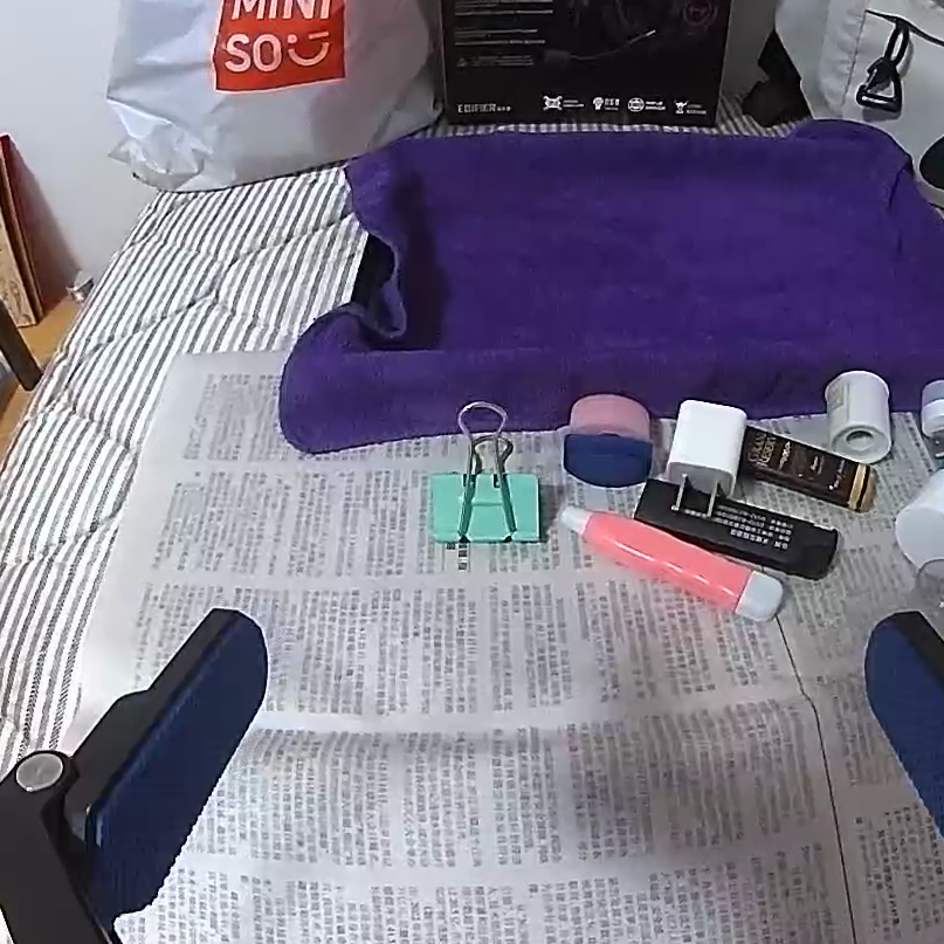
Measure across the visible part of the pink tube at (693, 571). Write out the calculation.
True size ≈ 9.0 cm
Endpoints: (559, 516), (779, 607)
Size in the image = √((779 − 559)² + (607 − 516)²) = 238 px
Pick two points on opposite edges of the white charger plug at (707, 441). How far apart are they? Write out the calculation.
True size ≈ 3.4 cm
Endpoints: (697, 489), (715, 403)
Size in the image = √((715 − 697)² + (489 − 403)²) = 88 px
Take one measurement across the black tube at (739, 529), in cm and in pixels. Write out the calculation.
True size ≈ 8.1 cm
Endpoints: (638, 496), (833, 561)
Size in the image = √((833 − 638)² + (561 − 496)²) = 206 px
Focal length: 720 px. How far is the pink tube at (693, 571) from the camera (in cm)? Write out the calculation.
Distance = focal length × true size ÷ size in the image = 720 × 9.0 ÷ 238 = 27.2 cm
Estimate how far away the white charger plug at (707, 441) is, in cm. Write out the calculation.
Distance = focal length × true size ÷ size in the image = 720 × 3.4 ÷ 88 = 27.8 cm
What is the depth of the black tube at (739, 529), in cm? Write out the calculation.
Distance = focal length × true size ÷ size in the image = 720 × 8.1 ÷ 206 = 28.3 cm
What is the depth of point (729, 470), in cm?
26.5
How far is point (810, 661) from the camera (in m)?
0.237
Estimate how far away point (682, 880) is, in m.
0.183
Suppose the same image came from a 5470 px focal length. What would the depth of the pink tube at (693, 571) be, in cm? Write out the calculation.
Distance = focal length × true size ÷ size in the image = 5470 × 9.0 ÷ 238 = 206.8 cm
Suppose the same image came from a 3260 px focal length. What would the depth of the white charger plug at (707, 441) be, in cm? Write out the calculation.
Distance = focal length × true size ÷ size in the image = 3260 × 3.4 ÷ 88 = 126.0 cm
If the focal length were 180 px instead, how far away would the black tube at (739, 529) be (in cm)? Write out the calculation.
Distance = focal length × true size ÷ size in the image = 180 × 8.1 ÷ 206 = 7.1 cm
